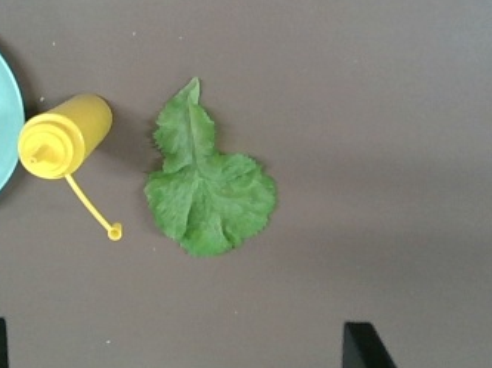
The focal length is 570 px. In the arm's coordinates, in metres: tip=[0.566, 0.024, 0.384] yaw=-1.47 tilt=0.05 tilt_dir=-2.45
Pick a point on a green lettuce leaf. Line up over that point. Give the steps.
Green lettuce leaf: at (212, 198)
Spot straight below the gripper: (191, 128)
Offset right in the image: about 0.019 m
Offset up in the image: about -0.069 m
Image right, in the arm's axes = (cos(yaw), sin(yaw)) = (cos(-1.47), sin(-1.47)) = (0.101, -0.995)
Image up, in the arm's axes = (-sin(yaw), cos(yaw)) = (0.995, 0.101)
Move = offset right * image right + offset up * image up = 0.019 * (0.101, -0.995) + (-0.069) * (0.995, 0.101) = (-0.067, -0.026) m
Target = tip + move = (0.566, 0.024) + (-0.067, -0.026) = (0.499, -0.002) m
Length of the move = sqrt((-0.067)^2 + (-0.026)^2) = 0.072 m
Already lined up (within 0.02 m)? 0.072 >= 0.02, so no
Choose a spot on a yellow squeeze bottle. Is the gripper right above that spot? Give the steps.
Yellow squeeze bottle: at (58, 139)
Spot straight below the gripper: (191, 128)
Offset right in the image: about -0.089 m
Offset up in the image: about 0.015 m
Image right, in the arm's axes = (cos(yaw), sin(yaw)) = (cos(-1.47), sin(-1.47)) = (0.101, -0.995)
Image up, in the arm's axes = (-sin(yaw), cos(yaw)) = (0.995, 0.101)
Move = offset right * image right + offset up * image up = -0.089 * (0.101, -0.995) + 0.015 * (0.995, 0.101) = (0.006, 0.090) m
Target = tip + move = (0.566, 0.024) + (0.006, 0.090) = (0.572, 0.114) m
Length of the move = sqrt(0.006^2 + 0.090^2) = 0.090 m
Lined up (within 0.02 m)? 0.090 >= 0.02, so no
